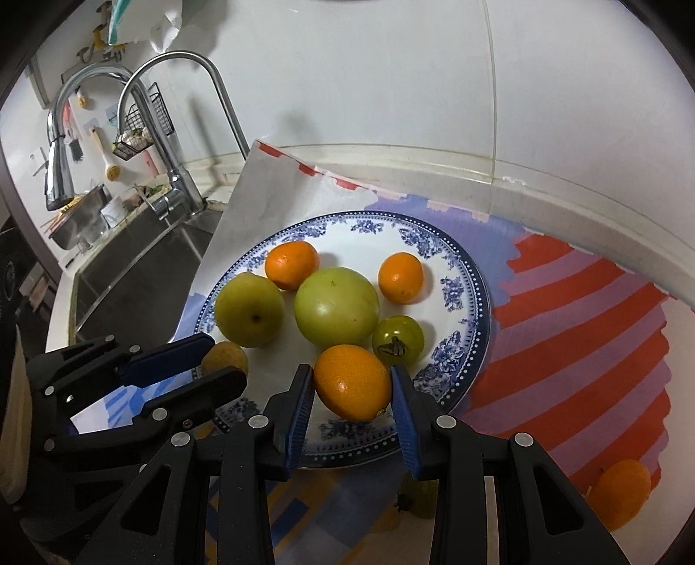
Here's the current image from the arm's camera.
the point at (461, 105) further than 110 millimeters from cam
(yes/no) yes
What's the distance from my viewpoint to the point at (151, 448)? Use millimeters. I'd estimate 67 millimeters.
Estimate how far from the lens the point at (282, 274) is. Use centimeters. The depth is 19.1 centimeters.
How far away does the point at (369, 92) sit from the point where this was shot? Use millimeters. About 206 millimeters.
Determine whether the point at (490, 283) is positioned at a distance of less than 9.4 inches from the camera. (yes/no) yes
